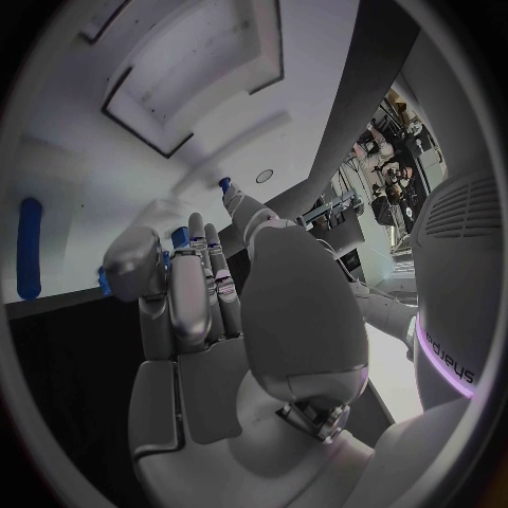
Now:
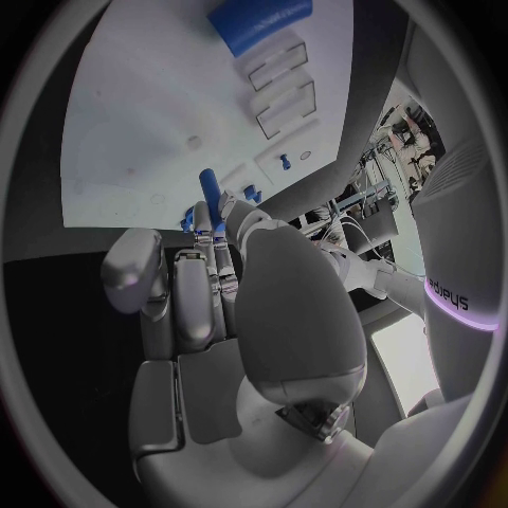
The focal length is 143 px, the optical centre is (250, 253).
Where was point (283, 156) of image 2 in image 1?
[223, 181]
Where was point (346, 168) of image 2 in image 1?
[318, 186]
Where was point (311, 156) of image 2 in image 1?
[274, 176]
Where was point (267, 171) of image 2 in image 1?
[202, 207]
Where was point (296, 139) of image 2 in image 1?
[246, 151]
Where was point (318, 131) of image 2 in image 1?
[285, 137]
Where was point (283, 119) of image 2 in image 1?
[197, 104]
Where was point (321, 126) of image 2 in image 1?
[291, 128]
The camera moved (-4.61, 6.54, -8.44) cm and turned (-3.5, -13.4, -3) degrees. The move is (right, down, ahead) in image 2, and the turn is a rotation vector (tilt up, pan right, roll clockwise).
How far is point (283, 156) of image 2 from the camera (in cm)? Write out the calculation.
Match in image 1: (223, 181)
Lens distortion: too large to triangulate
Depth ≈ 21.0 cm
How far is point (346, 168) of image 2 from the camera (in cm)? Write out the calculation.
Match in image 1: (318, 186)
Lens distortion: too large to triangulate
Depth ≈ 35.9 cm
